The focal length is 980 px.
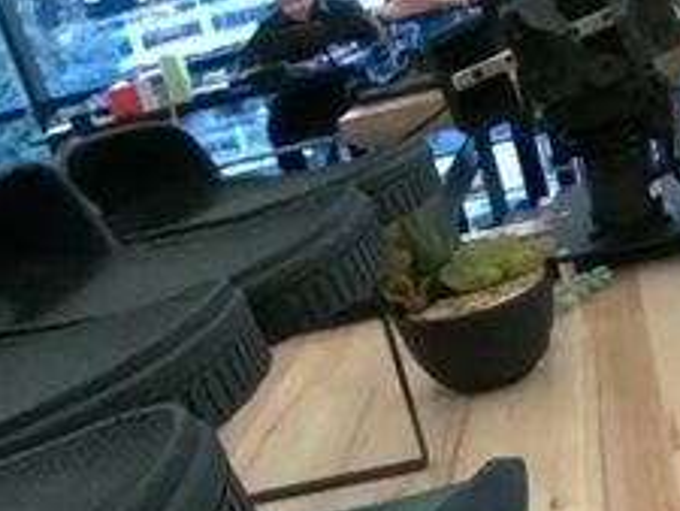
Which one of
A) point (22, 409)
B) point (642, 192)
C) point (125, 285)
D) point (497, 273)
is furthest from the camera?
point (642, 192)

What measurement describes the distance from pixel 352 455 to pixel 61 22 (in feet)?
15.480

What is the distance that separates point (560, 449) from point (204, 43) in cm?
455.2

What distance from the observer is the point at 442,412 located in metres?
0.585

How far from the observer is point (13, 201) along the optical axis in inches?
14.47

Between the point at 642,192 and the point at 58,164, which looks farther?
the point at 642,192

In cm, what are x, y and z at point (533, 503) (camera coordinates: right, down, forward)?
(9.2, 11.8, 45.2)

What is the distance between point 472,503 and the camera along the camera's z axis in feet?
0.288

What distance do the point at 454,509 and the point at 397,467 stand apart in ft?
1.516

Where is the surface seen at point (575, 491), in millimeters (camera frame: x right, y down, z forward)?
(112, 113, 451)

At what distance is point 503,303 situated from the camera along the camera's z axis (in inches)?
22.22

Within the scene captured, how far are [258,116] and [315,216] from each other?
4316 millimetres

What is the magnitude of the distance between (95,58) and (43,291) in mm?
4819

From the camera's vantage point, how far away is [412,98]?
2140 millimetres

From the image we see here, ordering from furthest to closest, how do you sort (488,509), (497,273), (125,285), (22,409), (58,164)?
(497,273), (58,164), (125,285), (22,409), (488,509)

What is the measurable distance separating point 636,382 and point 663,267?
0.618ft

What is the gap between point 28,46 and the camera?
16.419 ft

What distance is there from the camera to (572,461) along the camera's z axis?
1.568 ft

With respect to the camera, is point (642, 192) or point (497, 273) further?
point (642, 192)

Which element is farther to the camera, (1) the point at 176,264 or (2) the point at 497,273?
(2) the point at 497,273

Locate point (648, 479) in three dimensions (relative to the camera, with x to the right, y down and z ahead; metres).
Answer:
(0.145, 0.105, 0.439)

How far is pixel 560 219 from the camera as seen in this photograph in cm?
81.8

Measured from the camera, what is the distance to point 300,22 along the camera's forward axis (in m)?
4.457
